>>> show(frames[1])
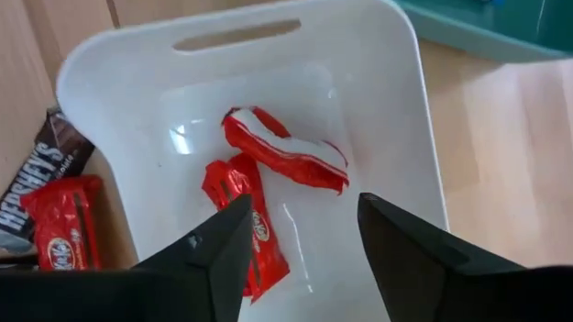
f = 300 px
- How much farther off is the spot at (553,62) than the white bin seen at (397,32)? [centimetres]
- about 10.4 centimeters
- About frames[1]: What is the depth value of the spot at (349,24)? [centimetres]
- about 13.3 centimeters
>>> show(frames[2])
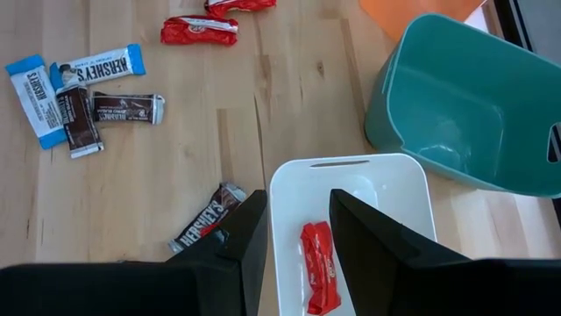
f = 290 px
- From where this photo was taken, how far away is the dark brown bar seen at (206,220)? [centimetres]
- about 28.2 centimeters
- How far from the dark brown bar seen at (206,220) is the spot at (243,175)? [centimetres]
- about 6.0 centimeters
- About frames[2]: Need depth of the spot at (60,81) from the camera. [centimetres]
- about 29.1 centimeters
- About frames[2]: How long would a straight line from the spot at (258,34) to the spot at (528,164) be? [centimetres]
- about 33.9 centimeters
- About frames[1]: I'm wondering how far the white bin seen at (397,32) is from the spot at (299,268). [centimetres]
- about 15.0 centimeters
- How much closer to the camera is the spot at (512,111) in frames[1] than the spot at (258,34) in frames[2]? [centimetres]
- 11.6 centimeters
